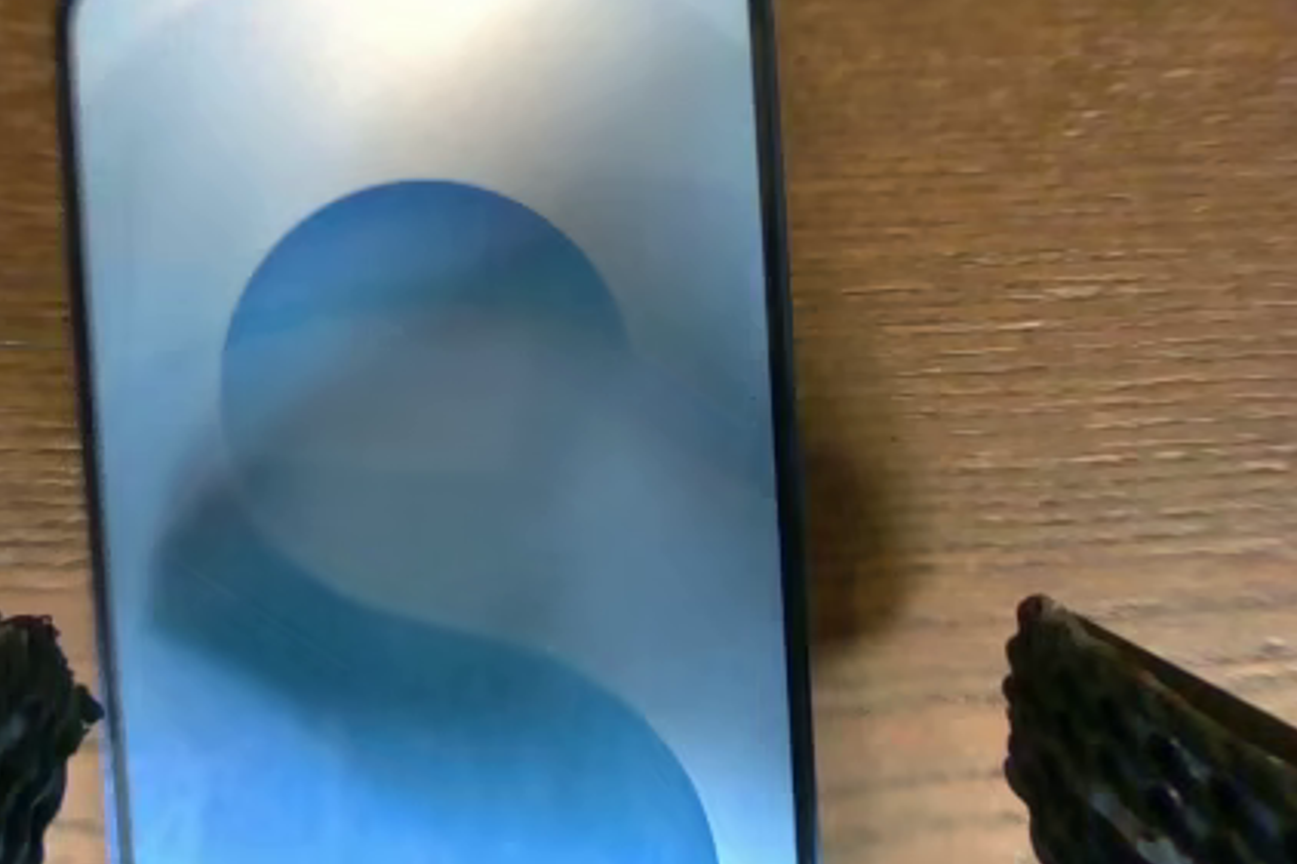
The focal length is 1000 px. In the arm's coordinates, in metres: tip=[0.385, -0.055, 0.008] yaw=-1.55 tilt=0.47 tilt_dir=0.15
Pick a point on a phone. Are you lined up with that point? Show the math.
Phone: pixel (441, 456)
Where the gripper would land: (546, 636)
Error right in the image ≈ -0.012 m
Error up in the image ≈ 0.018 m
Image right, in the arm's axes = (cos(yaw), sin(yaw)) = (cos(-1.55), sin(-1.55)) = (0.021, -1.000)
Image up, in the arm's axes = (-sin(yaw), cos(yaw)) = (1.000, 0.021)
Move = error right × image right + error up × image up = -0.012 × (0.021, -1.000) + 0.018 × (1.000, 0.021) = (0.018, 0.012) m
Target = tip + move = (0.385, -0.055) + (0.018, 0.012) = (0.403, -0.043) m
Distance to move = √(0.018² + 0.012²) = 0.022 m
Lined up (within 0.02 m)? 0.022 ≥ 0.02, so no
